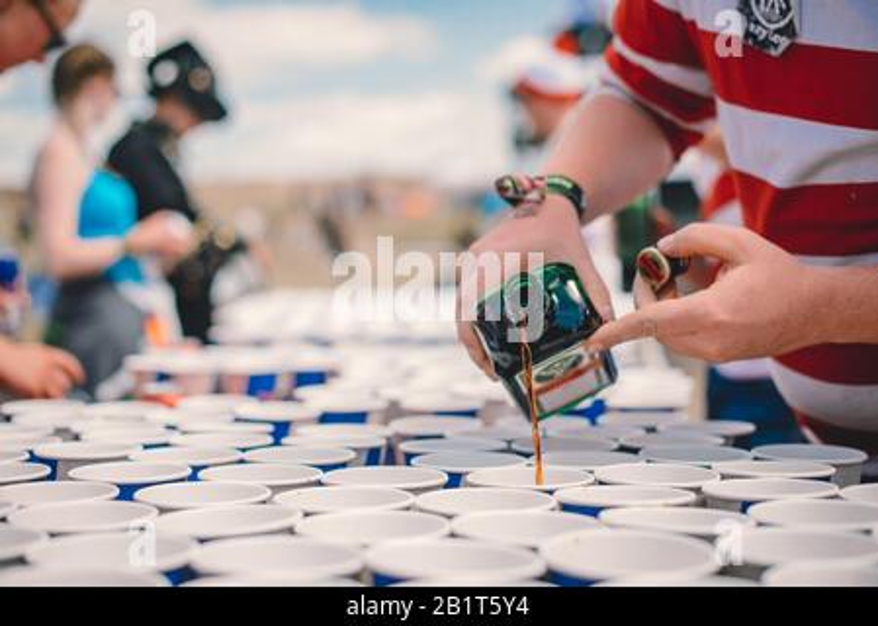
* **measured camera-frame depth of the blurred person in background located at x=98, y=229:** 16ft
